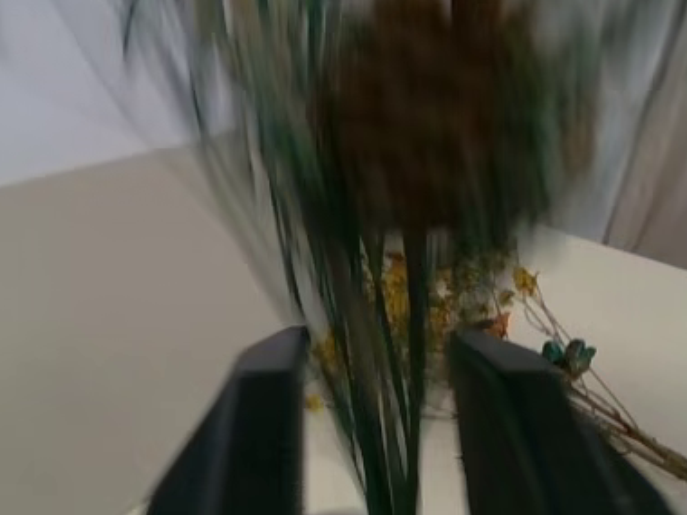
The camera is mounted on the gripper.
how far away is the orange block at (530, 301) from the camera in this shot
I don't see the orange block anywhere in the frame.
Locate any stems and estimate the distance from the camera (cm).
(389, 454), 11.6 centimeters
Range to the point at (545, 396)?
about 7.8 centimeters
